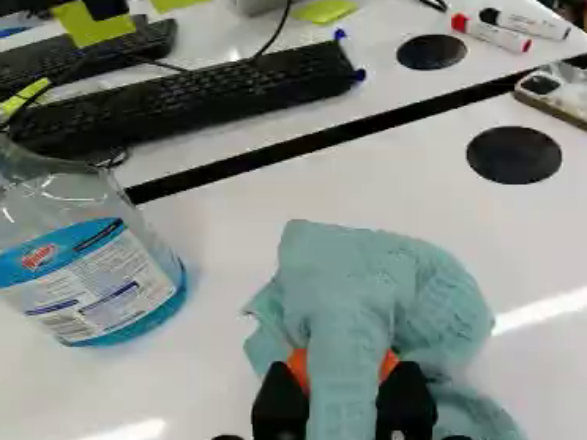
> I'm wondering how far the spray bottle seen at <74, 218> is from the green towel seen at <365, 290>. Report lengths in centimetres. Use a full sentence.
The segment joining the green towel seen at <365, 290> and the spray bottle seen at <74, 218> has a length of 19.3 cm.
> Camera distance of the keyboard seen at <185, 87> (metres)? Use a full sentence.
Seen from the camera, the keyboard seen at <185, 87> lies at a depth of 0.522 m.
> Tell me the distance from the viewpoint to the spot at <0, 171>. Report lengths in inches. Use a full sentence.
From the viewpoint of this photo, the spot at <0, 171> is 9.0 in away.
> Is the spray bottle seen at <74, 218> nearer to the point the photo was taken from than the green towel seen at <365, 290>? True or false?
false
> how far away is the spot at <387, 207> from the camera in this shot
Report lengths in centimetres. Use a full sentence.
The distance between the lens and the spot at <387, 207> is 36.2 cm.
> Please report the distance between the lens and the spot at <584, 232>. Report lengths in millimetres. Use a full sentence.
In camera coordinates, the spot at <584, 232> has a depth of 293 mm.
